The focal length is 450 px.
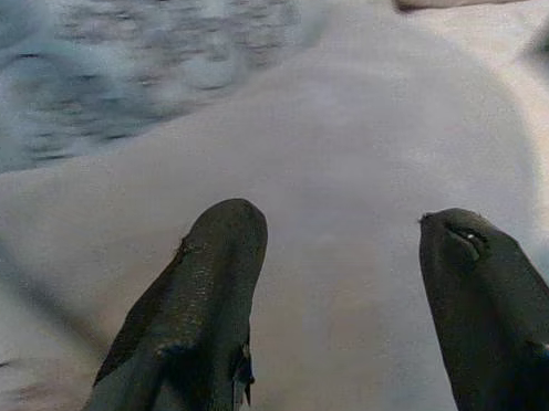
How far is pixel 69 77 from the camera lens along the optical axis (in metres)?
0.260

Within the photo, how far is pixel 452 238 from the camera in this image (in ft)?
0.269

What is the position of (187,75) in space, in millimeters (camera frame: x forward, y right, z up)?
(290, -55, 83)

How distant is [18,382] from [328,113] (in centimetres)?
18.5

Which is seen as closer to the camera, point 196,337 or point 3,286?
point 196,337

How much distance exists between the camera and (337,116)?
24.8cm

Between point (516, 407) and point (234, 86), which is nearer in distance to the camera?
point (516, 407)

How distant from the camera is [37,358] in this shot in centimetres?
17.2

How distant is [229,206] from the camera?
9.5 centimetres

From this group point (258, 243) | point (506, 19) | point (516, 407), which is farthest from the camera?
point (506, 19)

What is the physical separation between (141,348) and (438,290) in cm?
5.8

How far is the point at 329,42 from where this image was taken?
12.42 inches

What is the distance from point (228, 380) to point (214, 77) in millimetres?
215

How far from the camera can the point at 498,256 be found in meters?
0.071

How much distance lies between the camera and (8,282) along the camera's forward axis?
0.583 feet

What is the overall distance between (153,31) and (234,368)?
0.838ft

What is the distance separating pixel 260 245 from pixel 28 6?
0.760 ft

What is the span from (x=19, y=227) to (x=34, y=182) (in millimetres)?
25

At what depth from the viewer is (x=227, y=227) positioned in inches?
3.37

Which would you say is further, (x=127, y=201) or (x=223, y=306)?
(x=127, y=201)

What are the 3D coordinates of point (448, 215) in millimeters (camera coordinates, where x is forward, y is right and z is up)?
(87, 34, -2)

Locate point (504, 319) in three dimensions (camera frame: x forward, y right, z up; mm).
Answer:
(62, 33, -16)

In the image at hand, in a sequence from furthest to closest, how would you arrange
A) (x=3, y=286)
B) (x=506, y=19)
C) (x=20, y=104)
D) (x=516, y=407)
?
1. (x=506, y=19)
2. (x=20, y=104)
3. (x=3, y=286)
4. (x=516, y=407)
